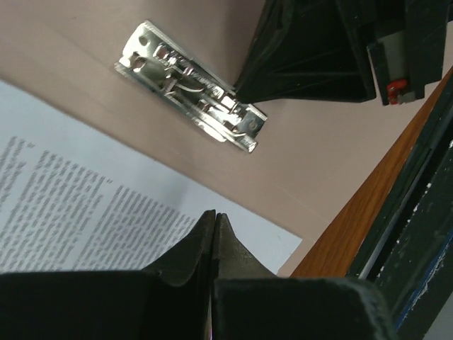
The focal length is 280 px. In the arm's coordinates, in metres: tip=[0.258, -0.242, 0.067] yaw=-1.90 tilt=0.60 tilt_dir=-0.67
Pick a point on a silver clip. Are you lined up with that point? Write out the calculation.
Silver clip: pixel (153, 60)
Spot straight below the gripper: (201, 185)
Gap right in the picture ≈ -0.029 m
Gap up in the picture ≈ 0.084 m
Picture right, in the arm's axes = (cos(yaw), sin(yaw)) = (cos(-1.90), sin(-1.90)) = (-0.323, -0.946)
Picture up, in the arm's axes = (-sin(yaw), cos(yaw)) = (0.946, -0.323)
Move = gap right · picture right + gap up · picture up = -0.029 · (-0.323, -0.946) + 0.084 · (0.946, -0.323) = (0.089, 0.000) m
New position = tip + move = (0.258, -0.242) + (0.089, 0.000) = (0.347, -0.242) m
Length of the move = √(0.089² + 0.000²) = 0.089 m
Lined up (within 0.02 m)? 0.089 ≥ 0.02, so no
